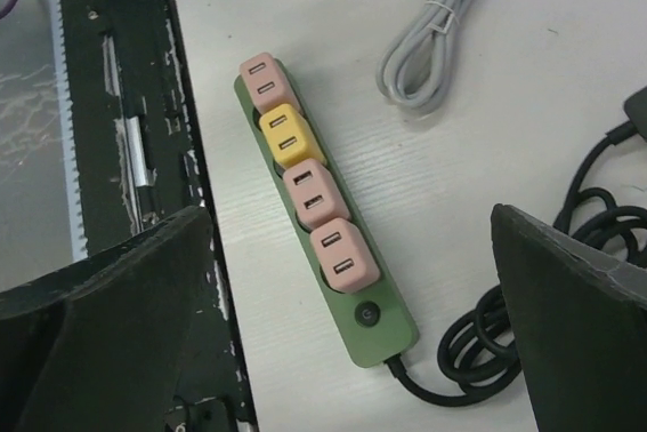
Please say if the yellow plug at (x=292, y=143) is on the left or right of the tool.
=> left
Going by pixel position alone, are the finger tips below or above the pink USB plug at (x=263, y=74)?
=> below
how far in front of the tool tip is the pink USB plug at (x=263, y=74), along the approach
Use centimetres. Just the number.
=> 18.3
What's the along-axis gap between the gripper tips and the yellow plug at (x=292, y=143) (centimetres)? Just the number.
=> 13.4
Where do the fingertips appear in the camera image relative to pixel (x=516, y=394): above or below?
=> above
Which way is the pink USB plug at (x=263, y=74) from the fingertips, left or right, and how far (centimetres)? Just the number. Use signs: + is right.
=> -6.1
